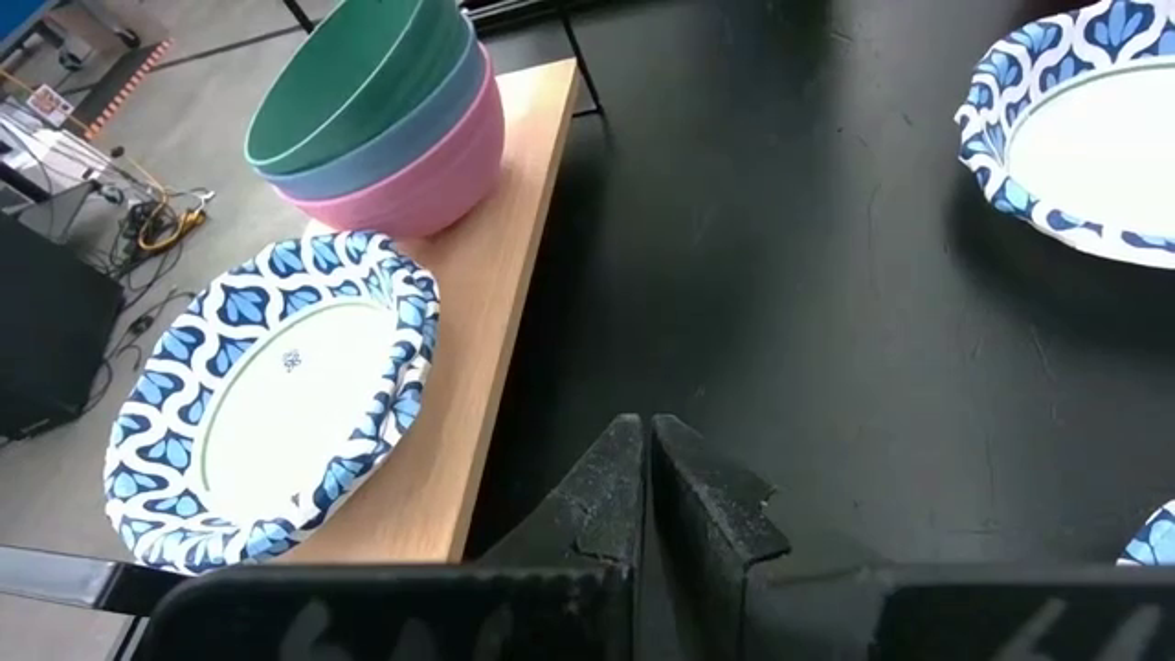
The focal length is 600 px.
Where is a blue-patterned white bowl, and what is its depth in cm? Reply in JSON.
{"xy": [276, 397], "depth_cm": 34.5}
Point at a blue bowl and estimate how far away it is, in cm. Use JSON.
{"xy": [364, 166], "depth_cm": 29.9}
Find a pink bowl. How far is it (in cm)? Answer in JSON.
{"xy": [410, 204], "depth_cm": 32.8}
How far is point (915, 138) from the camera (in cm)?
35.4
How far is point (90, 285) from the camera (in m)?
2.196
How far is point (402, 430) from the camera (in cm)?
25.4
